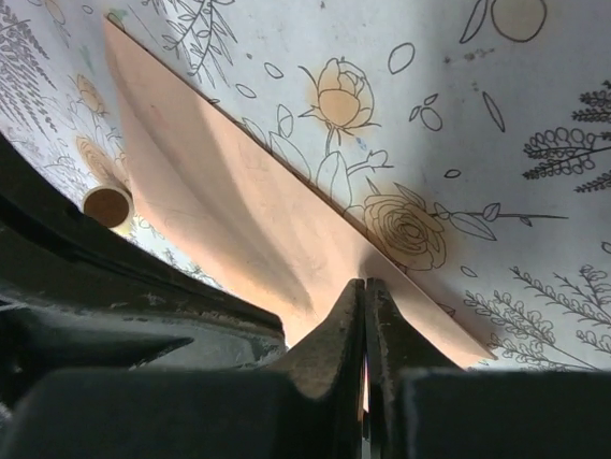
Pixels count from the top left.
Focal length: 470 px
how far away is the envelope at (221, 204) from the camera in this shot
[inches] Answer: 7.3 inches
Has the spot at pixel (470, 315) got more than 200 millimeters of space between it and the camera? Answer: no
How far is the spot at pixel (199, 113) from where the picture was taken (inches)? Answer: 6.1 inches
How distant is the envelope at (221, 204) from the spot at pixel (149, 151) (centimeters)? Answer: 4.1 centimeters
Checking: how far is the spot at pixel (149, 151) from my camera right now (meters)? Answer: 0.199 meters
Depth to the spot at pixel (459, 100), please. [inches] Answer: 3.5 inches
